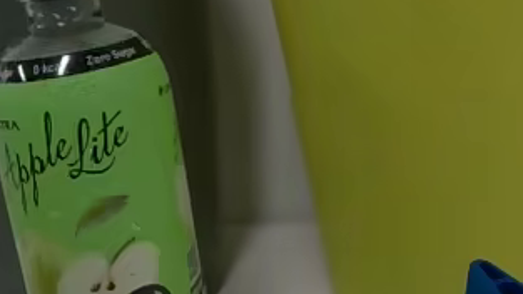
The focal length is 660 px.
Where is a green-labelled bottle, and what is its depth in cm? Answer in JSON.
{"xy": [86, 137], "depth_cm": 20.1}
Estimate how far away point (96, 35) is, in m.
0.211
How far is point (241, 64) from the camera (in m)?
0.438
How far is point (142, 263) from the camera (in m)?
0.214
